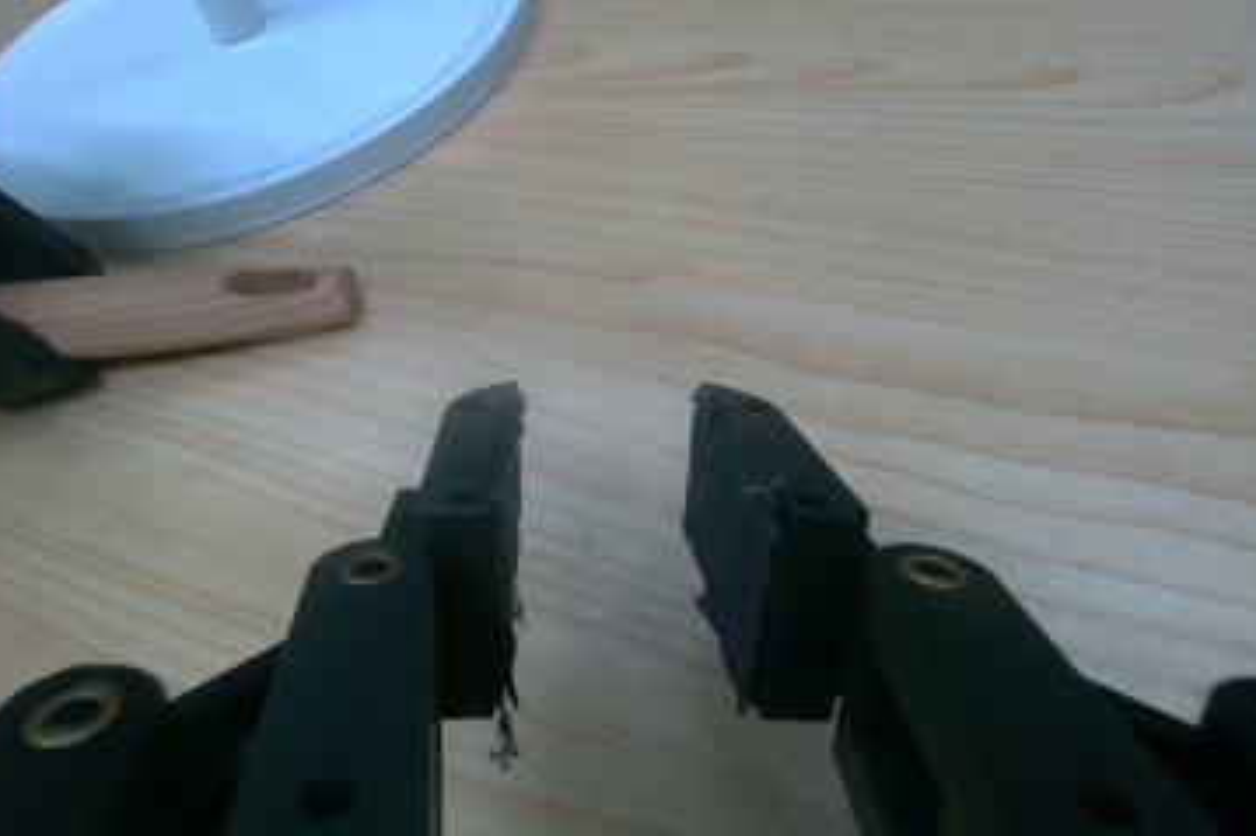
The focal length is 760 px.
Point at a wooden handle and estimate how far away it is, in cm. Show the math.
Position in the image: (141, 313)
Endpoints: (22, 324), (356, 293)
Size in the image = sqrt((356 - 22)^2 + (324 - 293)^2) = 335 px
Physical size: about 8.0 cm
Depth = focal length * physical size / size in the image = 760 * 8.0 / 335 = 18.1 cm
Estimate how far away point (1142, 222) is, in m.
0.165
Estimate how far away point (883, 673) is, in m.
0.064
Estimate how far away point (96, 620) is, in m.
0.151
